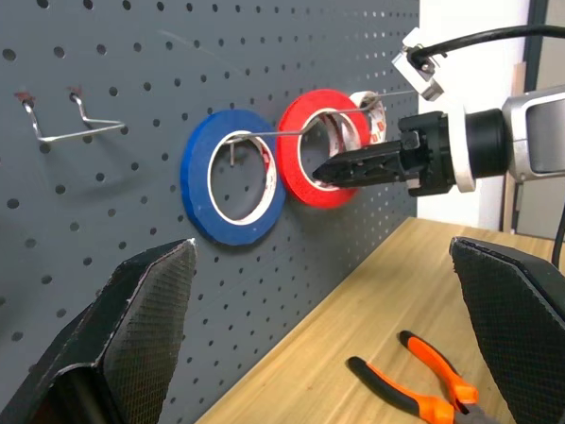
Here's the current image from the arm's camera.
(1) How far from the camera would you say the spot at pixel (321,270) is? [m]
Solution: The depth is 0.470 m.
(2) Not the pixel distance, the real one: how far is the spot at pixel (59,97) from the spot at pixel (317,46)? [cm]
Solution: roughly 27.3 cm
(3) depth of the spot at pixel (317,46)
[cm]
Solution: I'd say 40.3 cm.
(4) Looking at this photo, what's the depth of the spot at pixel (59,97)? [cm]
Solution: 21.9 cm.
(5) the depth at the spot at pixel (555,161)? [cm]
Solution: Looks like 23.6 cm.
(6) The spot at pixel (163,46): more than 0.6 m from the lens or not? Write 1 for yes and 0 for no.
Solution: 0
